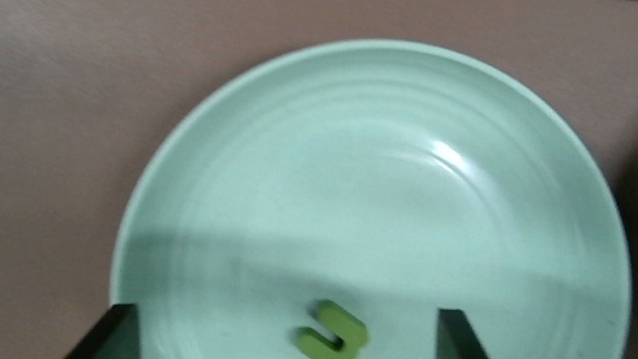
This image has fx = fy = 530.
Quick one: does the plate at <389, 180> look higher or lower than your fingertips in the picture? higher
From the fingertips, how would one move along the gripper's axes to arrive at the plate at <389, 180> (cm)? right: 3.8 centimetres, up: 3.8 centimetres, forward: 6.0 centimetres
